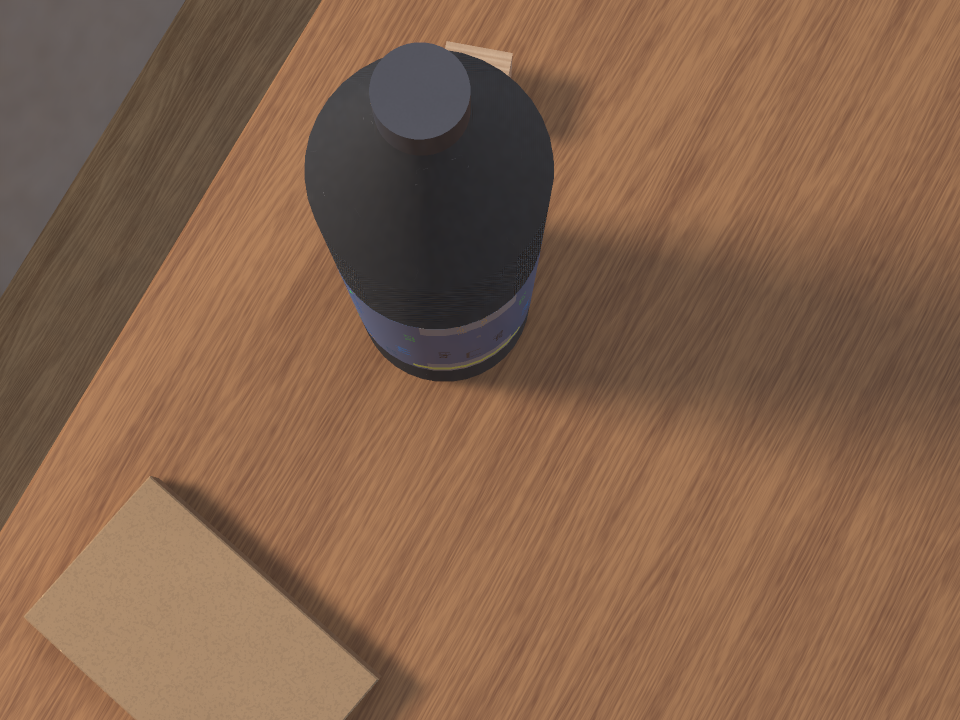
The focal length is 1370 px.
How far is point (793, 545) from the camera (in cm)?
69.4
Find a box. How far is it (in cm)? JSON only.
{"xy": [193, 624], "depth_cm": 66.7}
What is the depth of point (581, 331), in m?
0.710
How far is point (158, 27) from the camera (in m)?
1.475
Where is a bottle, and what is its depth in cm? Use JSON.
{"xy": [433, 205], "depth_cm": 44.2}
